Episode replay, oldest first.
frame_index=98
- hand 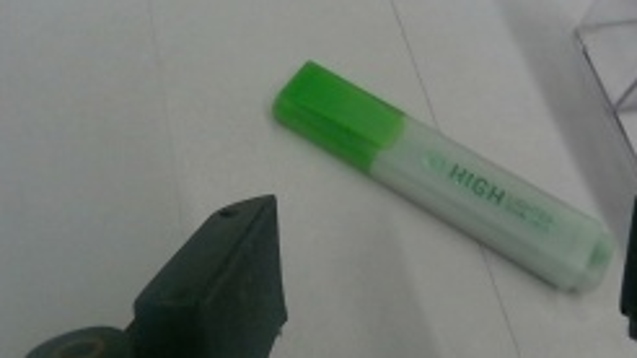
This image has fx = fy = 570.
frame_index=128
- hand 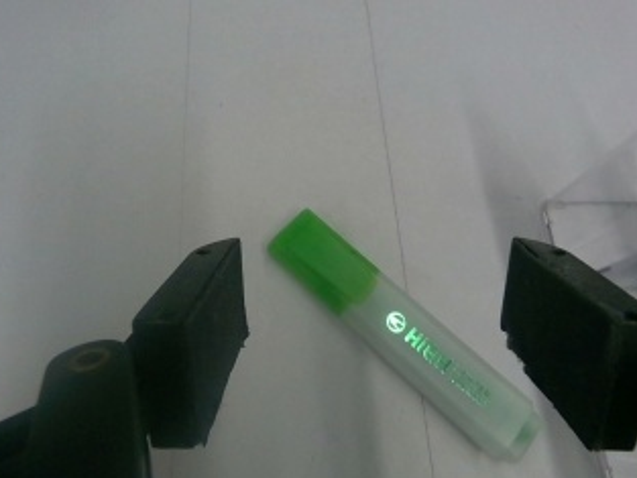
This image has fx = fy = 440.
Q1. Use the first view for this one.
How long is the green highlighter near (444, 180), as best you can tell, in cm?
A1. 12.0 centimeters

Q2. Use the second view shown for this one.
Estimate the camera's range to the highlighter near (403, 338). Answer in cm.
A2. 16.3 centimeters

